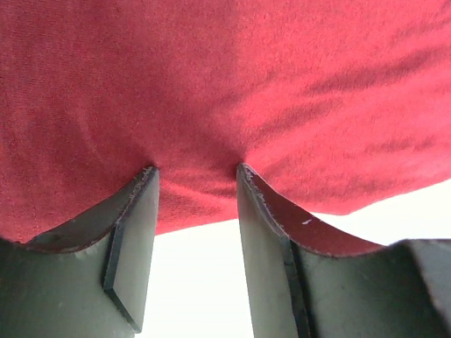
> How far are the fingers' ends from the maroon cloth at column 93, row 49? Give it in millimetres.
67
